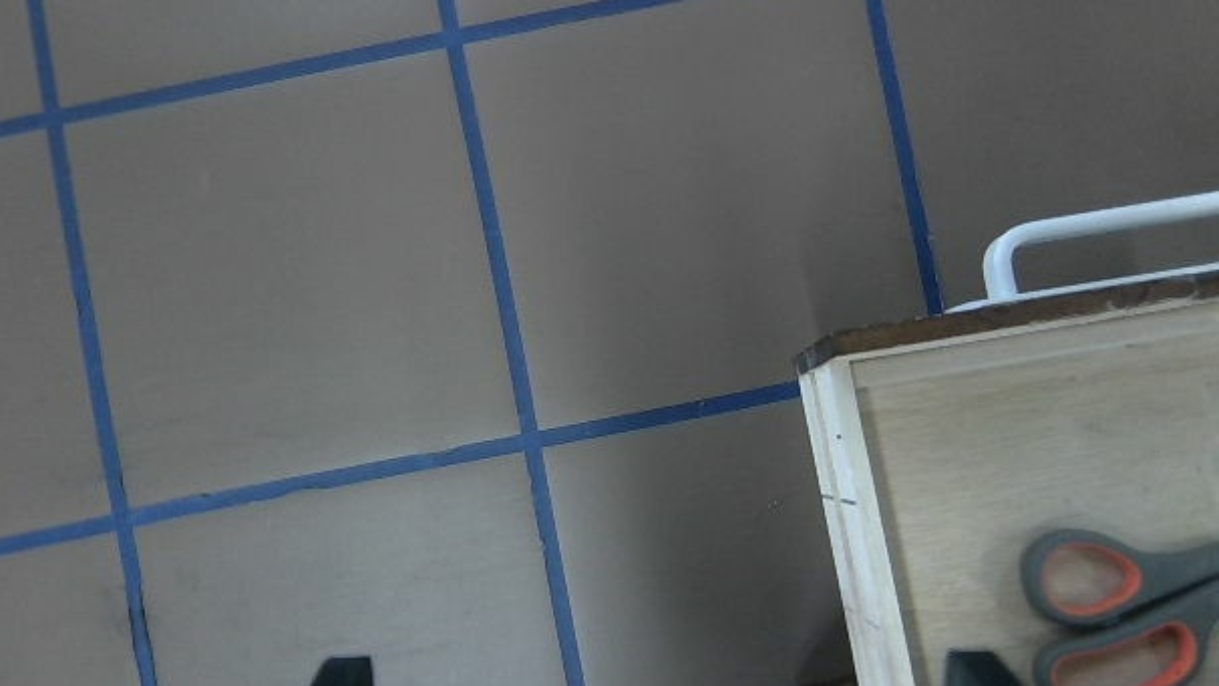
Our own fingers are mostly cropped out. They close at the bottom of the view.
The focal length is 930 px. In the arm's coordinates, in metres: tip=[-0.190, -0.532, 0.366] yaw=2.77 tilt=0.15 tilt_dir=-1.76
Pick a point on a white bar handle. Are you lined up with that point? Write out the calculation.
White bar handle: pixel (1141, 216)
Going straight down, the gripper lands at: (622, 468)
Gap right in the image ≈ 0.217 m
Gap up in the image ≈ 0.118 m
Image right, in the arm's axes = (cos(yaw), sin(yaw)) = (cos(2.77), sin(2.77)) = (-0.932, 0.363)
Image up, in the arm's axes = (-sin(yaw), cos(yaw)) = (-0.363, -0.932)
Move = gap right × image right + gap up × image up = 0.217 × (-0.932, 0.363) + 0.118 × (-0.363, -0.932) = (-0.245, -0.031) m
Target = tip + move = (-0.190, -0.532) + (-0.245, -0.031) = (-0.435, -0.563) m
Length of the move = √((-0.245)² + (-0.031)²) = 0.247 m
Lined up (within 0.02 m)? 0.247 ≥ 0.02, so no
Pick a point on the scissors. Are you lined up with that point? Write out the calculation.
Scissors: pixel (1141, 608)
Going straight down, the gripper lands at: (622, 468)
Gap right in the image ≈ 0.220 m
Gap up in the image ≈ -0.050 m
Image right, in the arm's axes = (cos(yaw), sin(yaw)) = (cos(2.77), sin(2.77)) = (-0.932, 0.363)
Image up, in the arm's axes = (-sin(yaw), cos(yaw)) = (-0.363, -0.932)
Move = gap right × image right + gap up × image up = 0.220 × (-0.932, 0.363) + (-0.050) × (-0.363, -0.932) = (-0.187, 0.126) m
Target = tip + move = (-0.190, -0.532) + (-0.187, 0.126) = (-0.377, -0.406) m
Length of the move = √((-0.187)² + 0.126²) = 0.225 m
Lined up (within 0.02 m)? 0.225 ≥ 0.02, so no
